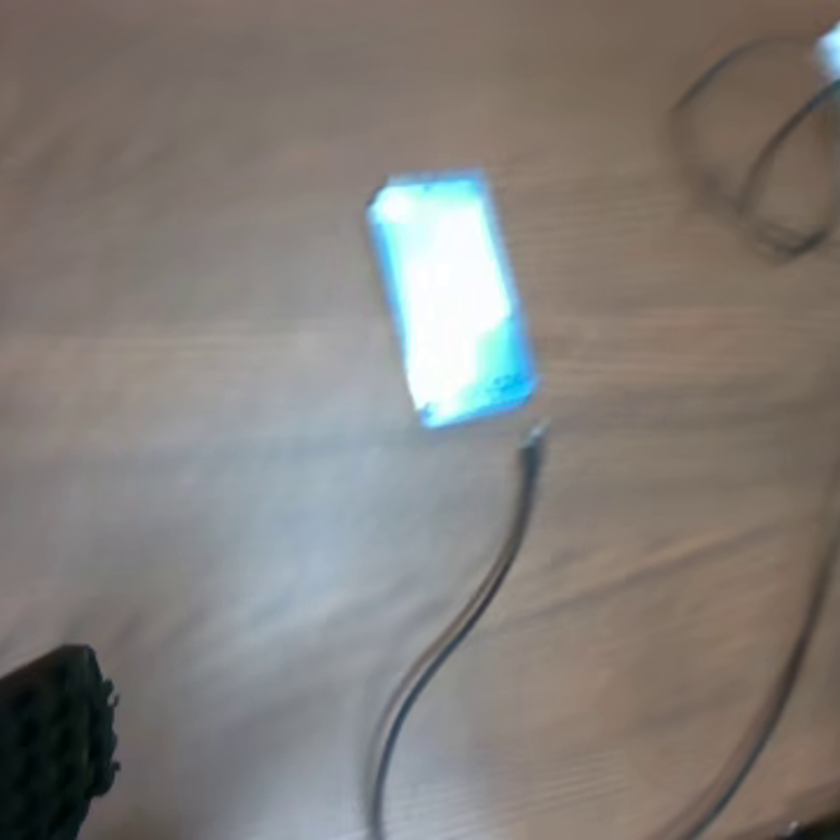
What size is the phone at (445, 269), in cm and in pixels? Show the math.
Real size ≈ 16.6 cm
Edge pixels: (423, 175), (480, 414)
Apparent size = √((480 − 423)² + (414 − 175)²) = 246 px
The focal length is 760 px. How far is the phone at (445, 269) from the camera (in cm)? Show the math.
Distance from the camera = focal length × real size ÷ apparent size = 760 × 16.6 ÷ 246 = 51.3 cm
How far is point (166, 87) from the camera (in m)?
0.466
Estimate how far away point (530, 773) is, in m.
0.461
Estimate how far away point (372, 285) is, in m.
0.485
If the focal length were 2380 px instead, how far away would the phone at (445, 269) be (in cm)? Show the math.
Distance from the camera = focal length × real size ÷ apparent size = 2380 × 16.6 ÷ 246 = 160.6 cm
